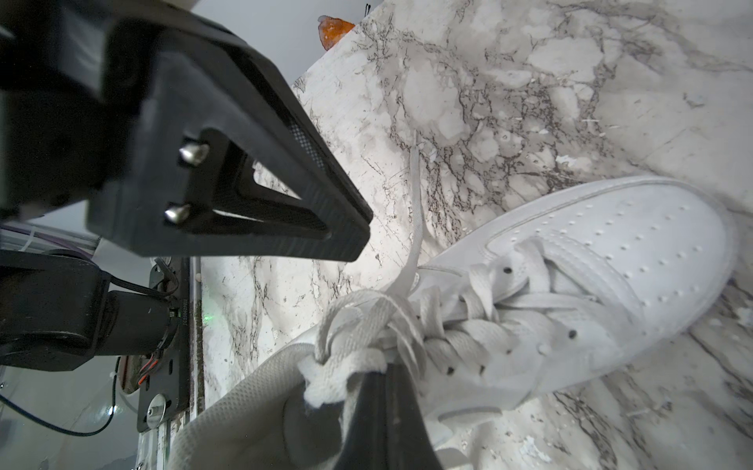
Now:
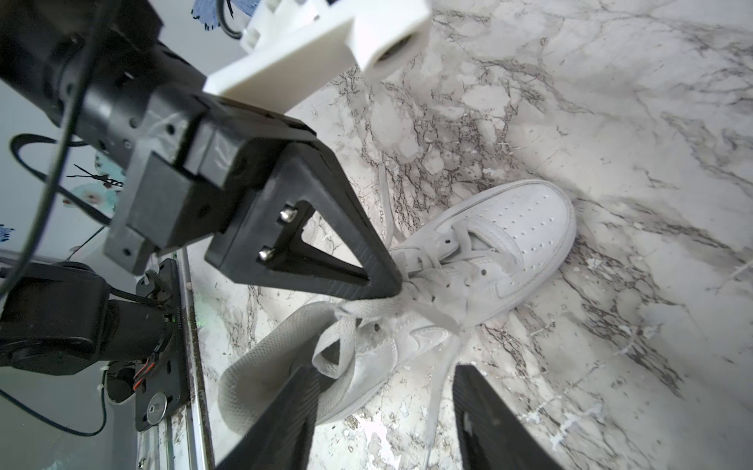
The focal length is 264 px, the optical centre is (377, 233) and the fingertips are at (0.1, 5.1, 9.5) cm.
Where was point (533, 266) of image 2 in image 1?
[660, 328]
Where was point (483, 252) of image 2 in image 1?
[570, 297]
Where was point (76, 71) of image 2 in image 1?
out of view
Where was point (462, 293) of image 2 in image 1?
[532, 363]
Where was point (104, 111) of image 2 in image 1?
out of view
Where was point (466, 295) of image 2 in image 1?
[537, 367]
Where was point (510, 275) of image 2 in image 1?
[619, 343]
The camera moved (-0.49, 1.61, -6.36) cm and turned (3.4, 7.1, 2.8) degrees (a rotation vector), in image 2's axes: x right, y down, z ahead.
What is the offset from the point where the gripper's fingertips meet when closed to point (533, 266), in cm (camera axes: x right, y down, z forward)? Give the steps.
Match in image 1: (660, 328)
Lens distortion: small
With the camera's turn undone = (660, 328) rotated by (-3.4, -7.1, -2.8) degrees = (606, 322)
Parallax in x = 606 - 533 = 73 px
Pixels from centre = 606 - 377 = 229 px
Depth = (focal length * move right - pixels from centre * move ahead) / parallax = (264 * (-0.49) - 229 * (-6.36)) / 73 = (-129.36 - (-1456.44)) / 73 = 1327.08 / 73 = 18.2 cm
Right of the camera = (x - centre x) * depth / focal length = (533 - 377) * 18.2 / 264 = 10.8 cm
Down from the camera = (y - centre y) * depth / focal length = (266 - 233) * 18.2 / 264 = 2.3 cm
Offset = (right, down, depth) - fingertips = (10.8, 2.3, 18.2) - (0.1, 5.1, 9.5) = (10.7, -2.8, 8.7) cm
Between the fingers? no
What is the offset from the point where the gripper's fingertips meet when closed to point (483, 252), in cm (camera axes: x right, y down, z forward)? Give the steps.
Match in image 1: (570, 297)
Lens distortion: small
With the camera's turn undone = (570, 297) rotated by (-3.4, -7.1, -2.8) degrees = (529, 300)
Parallax in y = 300 - 252 = 48 px
Pixels from centre = 300 - 233 = 67 px
Depth = (focal length * move down - pixels from centre * move ahead) / parallax = (264 * 1.61 - 67 * (-6.36)) / 48 = (425.04 - (-426.12)) / 48 = 851.16 / 48 = 17.7 cm
Right of the camera = (x - centre x) * depth / focal length = (483 - 377) * 17.7 / 264 = 7.1 cm
Down from the camera = (y - centre y) * depth / focal length = (252 - 233) * 17.7 / 264 = 1.3 cm
Offset = (right, down, depth) - fingertips = (7.1, 1.3, 17.7) - (0.1, 5.1, 9.5) = (7.0, -3.8, 8.2) cm
Between the fingers? no
